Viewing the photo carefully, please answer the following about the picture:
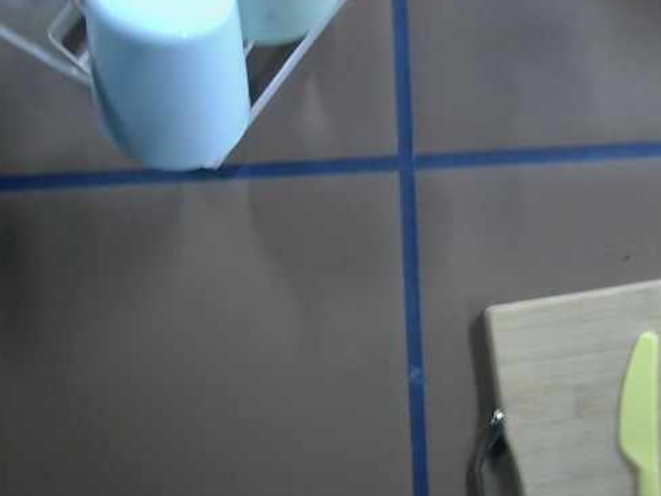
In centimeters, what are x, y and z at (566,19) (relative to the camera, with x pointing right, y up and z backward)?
(16.0, 15.5, -41.7)

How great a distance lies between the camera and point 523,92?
1.356 feet

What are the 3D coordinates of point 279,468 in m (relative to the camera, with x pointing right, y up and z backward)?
(-0.032, -0.138, -0.396)

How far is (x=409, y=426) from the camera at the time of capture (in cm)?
39.7

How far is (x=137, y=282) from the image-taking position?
1.327 feet

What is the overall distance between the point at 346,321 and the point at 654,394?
0.666ft

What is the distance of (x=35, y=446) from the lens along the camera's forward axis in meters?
0.401

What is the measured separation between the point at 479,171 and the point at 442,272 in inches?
2.82

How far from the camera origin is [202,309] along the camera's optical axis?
40.3cm

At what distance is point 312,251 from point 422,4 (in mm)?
183

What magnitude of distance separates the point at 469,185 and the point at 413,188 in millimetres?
37

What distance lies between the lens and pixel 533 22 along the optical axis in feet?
1.370

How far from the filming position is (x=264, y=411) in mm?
398

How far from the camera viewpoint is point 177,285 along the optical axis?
0.404m

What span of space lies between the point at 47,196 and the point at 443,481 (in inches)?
12.23

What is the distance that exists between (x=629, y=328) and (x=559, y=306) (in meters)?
0.048

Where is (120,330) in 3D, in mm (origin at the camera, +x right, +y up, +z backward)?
(-132, -52, -403)

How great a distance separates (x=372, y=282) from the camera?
40.0 centimetres
